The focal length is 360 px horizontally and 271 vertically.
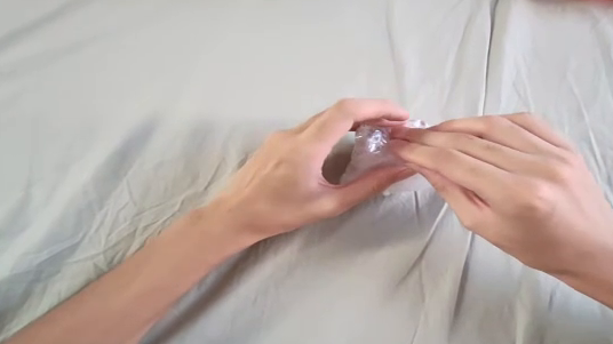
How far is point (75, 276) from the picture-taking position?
27.9 cm

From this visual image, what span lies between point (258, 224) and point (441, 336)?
16.7 cm

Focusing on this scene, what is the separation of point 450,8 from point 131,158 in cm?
34.1

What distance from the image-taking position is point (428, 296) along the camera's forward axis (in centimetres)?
25.8

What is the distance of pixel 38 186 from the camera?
30.0cm

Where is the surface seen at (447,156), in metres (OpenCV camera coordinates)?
(0.076, -0.011, 0.186)

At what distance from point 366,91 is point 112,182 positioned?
0.755ft

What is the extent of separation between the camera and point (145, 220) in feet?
0.946

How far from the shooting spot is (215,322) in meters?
0.260

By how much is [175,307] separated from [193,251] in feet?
0.259

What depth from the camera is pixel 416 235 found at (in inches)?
10.61

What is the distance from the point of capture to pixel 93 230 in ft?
0.949

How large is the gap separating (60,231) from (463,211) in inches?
11.25

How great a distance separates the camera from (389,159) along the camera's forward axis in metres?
0.227

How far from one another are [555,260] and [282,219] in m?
0.155

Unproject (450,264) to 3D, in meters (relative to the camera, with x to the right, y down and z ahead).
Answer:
(0.108, 0.091, 0.262)

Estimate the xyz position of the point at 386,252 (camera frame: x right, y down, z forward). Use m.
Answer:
(0.061, 0.079, 0.267)

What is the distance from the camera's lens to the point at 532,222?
0.543ft
